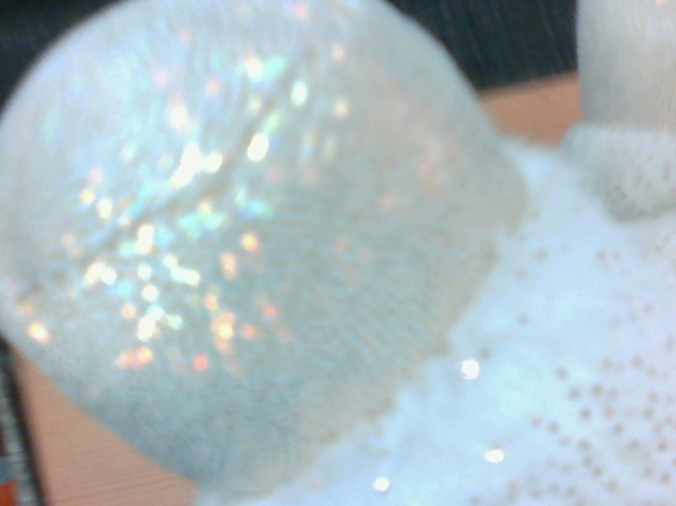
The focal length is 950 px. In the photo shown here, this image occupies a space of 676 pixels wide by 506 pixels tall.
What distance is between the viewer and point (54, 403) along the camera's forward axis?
0.410 meters

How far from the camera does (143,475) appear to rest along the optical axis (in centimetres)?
40.9

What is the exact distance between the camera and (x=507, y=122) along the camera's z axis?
41.5 cm

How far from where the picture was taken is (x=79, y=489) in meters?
0.408

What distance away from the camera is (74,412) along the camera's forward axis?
0.409 meters

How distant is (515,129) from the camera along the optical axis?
1.358 ft
